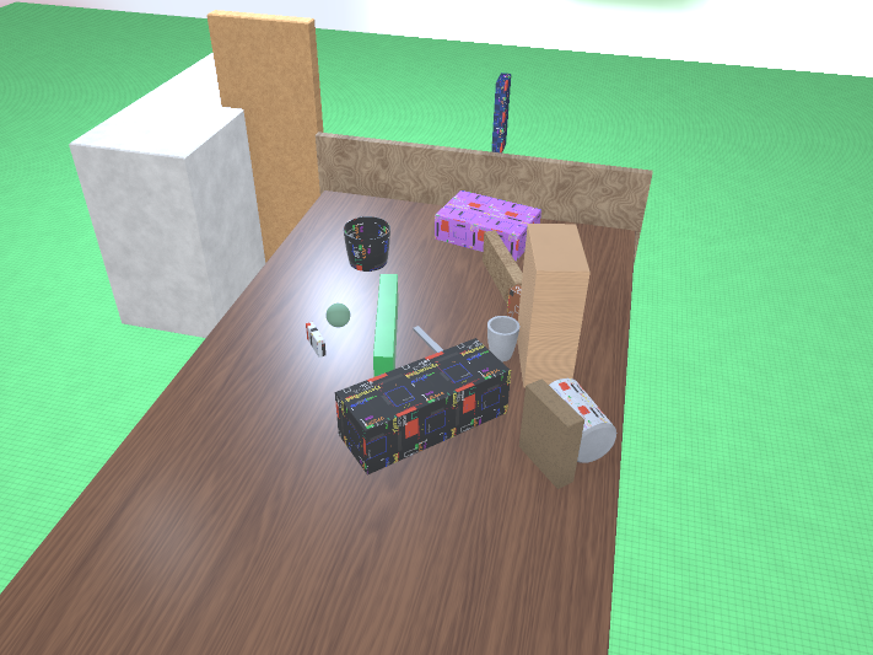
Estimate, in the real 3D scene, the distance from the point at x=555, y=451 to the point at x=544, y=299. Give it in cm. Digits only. 23
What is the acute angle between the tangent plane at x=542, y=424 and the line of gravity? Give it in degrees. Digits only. 0
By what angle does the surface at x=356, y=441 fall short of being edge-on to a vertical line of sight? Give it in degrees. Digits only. 0
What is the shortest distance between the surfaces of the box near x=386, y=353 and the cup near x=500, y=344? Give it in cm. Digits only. 15
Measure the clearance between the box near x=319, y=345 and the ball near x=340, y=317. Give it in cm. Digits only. 3
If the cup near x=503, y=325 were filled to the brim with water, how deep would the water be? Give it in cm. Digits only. 6
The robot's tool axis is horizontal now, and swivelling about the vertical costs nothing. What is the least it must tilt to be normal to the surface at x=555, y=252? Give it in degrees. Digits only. 90
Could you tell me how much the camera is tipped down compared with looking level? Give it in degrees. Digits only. 37
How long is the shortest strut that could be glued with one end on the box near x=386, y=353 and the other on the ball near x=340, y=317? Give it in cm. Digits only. 5
